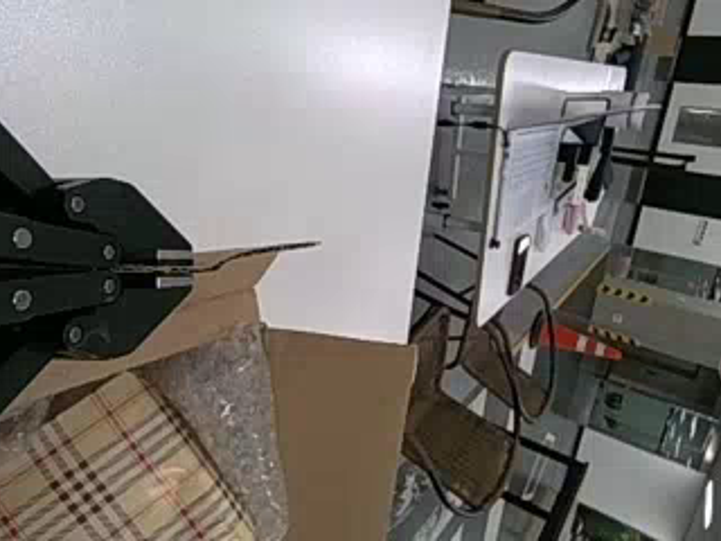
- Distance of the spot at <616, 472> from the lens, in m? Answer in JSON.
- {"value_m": 8.338}
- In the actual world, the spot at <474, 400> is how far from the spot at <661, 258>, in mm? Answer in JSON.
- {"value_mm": 6888}
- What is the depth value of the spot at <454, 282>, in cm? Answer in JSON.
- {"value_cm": 275.3}
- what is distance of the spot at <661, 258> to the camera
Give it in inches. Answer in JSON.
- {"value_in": 341.1}
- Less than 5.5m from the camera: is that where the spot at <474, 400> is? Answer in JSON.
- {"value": true}
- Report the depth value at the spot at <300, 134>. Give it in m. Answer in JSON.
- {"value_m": 0.362}
